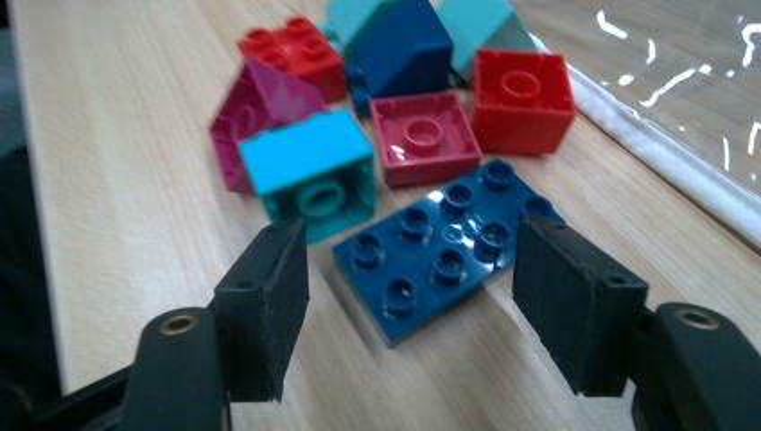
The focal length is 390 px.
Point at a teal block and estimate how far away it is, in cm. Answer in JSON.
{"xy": [307, 158], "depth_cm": 10.2}
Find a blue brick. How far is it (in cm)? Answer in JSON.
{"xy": [415, 263], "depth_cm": 10.9}
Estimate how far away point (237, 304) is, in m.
0.063
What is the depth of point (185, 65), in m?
0.172
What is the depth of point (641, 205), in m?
0.131
